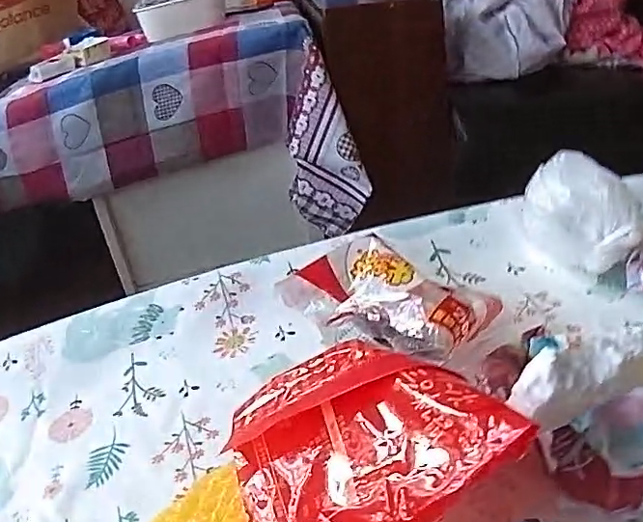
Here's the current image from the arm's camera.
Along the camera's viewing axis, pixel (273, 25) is 884 millimeters out.
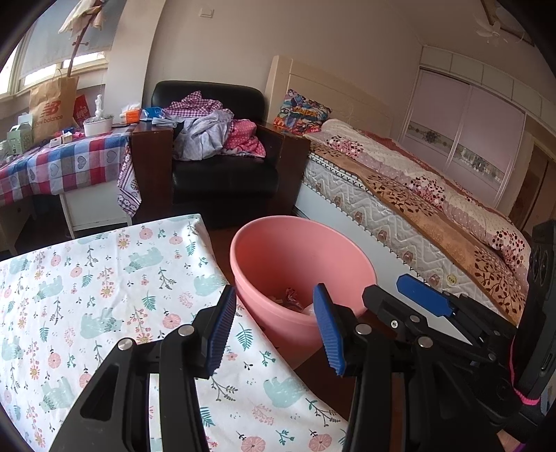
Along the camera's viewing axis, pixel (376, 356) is 62 millimeters out.
